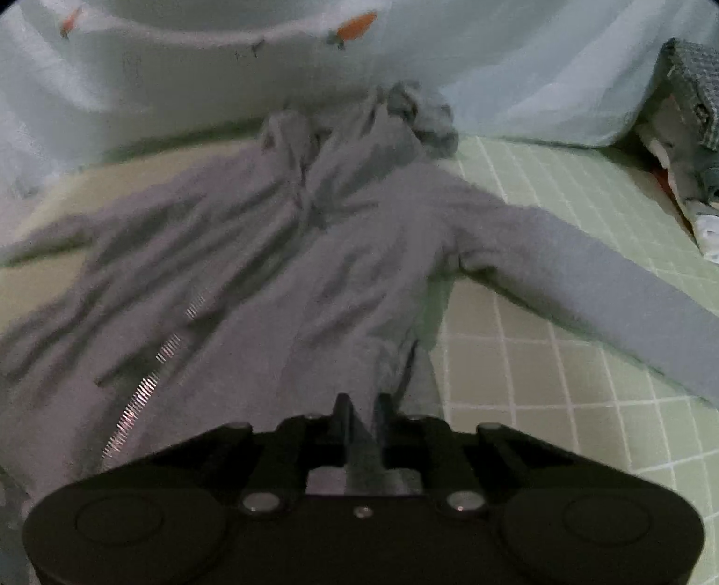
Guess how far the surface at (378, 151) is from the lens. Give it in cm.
Roughly 32.4 cm
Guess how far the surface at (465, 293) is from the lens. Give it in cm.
Roughly 24.0 cm
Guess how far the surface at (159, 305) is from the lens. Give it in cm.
Roughly 22.5 cm
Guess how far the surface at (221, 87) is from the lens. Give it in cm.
Roughly 42.6 cm
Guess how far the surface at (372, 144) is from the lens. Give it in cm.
Roughly 32.7 cm
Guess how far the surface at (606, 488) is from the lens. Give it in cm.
Roughly 4.8 cm
